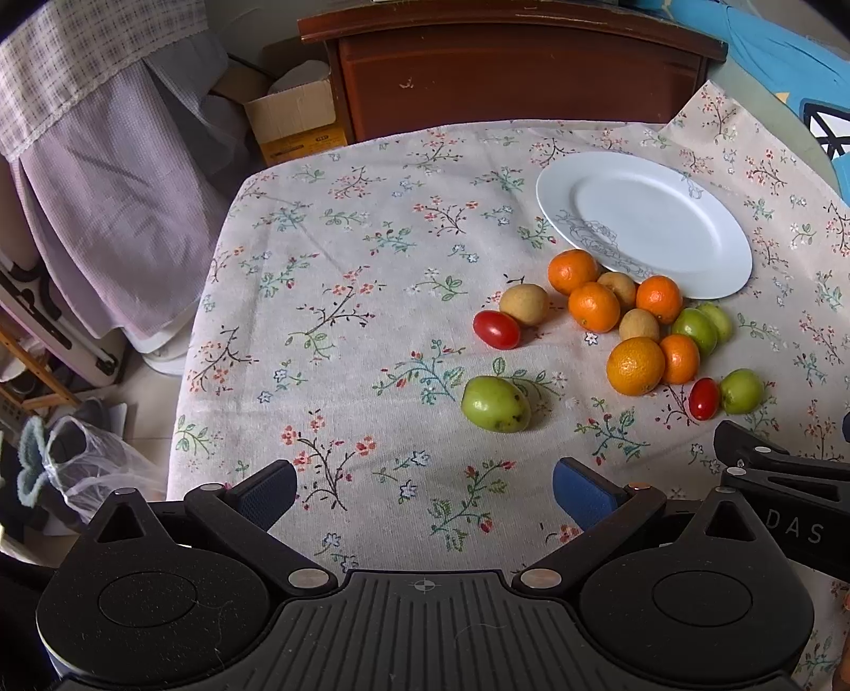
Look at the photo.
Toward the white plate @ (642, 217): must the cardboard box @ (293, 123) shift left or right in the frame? right
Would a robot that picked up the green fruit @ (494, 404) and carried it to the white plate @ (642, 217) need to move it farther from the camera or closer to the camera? farther
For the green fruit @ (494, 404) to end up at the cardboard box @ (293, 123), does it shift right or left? left
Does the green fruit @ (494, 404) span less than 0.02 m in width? no
